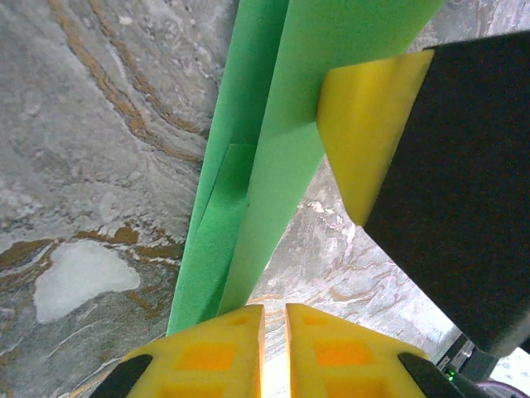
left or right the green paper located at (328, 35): Right
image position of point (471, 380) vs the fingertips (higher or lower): Lower
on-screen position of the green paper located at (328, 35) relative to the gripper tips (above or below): Above
